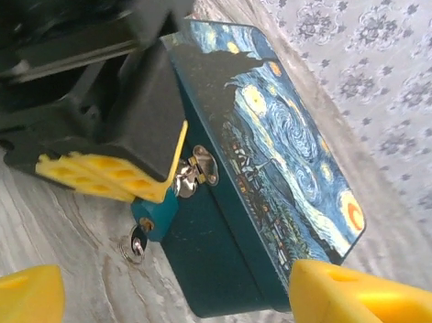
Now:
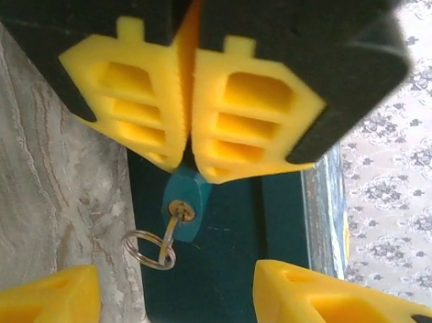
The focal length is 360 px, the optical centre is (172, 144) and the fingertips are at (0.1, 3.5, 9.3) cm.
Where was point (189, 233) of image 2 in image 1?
[155, 236]
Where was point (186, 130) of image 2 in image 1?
[109, 180]
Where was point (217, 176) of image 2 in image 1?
[153, 198]
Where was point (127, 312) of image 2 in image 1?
[170, 309]
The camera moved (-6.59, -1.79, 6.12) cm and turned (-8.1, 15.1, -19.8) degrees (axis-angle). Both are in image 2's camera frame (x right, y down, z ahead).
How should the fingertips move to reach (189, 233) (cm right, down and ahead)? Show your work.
Match in image 1: (155, 236)
Lens distortion: small
With the camera's turn undone = (155, 236) rotated by (8.1, -15.1, 19.8) degrees = (37, 160)
Disparity in x = 37 − 189 = -152 px
Pixels from centre = 37 − 172 = -135 px
Depth = (focal length × move right − pixels from centre × move ahead) / disparity = (360 × (-6.59) − (-135) × 6.12) / (-152) = (-2372.4 − (-826.2)) / (-152) = -1546.2 / (-152) = 10.2 cm
Right of the camera = (x − centre x) × depth / focal length = (189 − 172) × 10.2 / 360 = 0.5 cm
Down from the camera = (y − centre y) × depth / focal length = (233 − 144) × 10.2 / 360 = 2.5 cm
Offset = (right, down, depth) − fingertips = (0.5, 2.5, 10.2) − (0.1, 3.5, 9.3) = (0.4, -1.0, 0.9) cm
Between the fingers? maybe
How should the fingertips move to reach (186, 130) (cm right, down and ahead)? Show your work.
Match in image 1: (109, 180)
Lens distortion: small
With the camera's turn undone = (109, 180) rotated by (8.1, -15.1, 19.8) degrees = (5, 88)
Disparity in x = 5 − 186 = -181 px
Pixels from centre = 5 − 172 = -167 px
Depth = (focal length × move right − pixels from centre × move ahead) / disparity = (360 × (-6.59) − (-167) × 6.12) / (-181) = (-2372.4 − (-1022.04)) / (-181) = -1350.36 / (-181) = 7.5 cm
Right of the camera = (x − centre x) × depth / focal length = (186 − 172) × 7.5 / 360 = 0.3 cm
Down from the camera = (y − centre y) × depth / focal length = (130 − 144) × 7.5 / 360 = -0.3 cm
Offset = (right, down, depth) − fingertips = (0.3, -0.3, 7.5) − (0.1, 3.5, 9.3) = (0.2, -3.8, -1.8) cm
Between the fingers? no
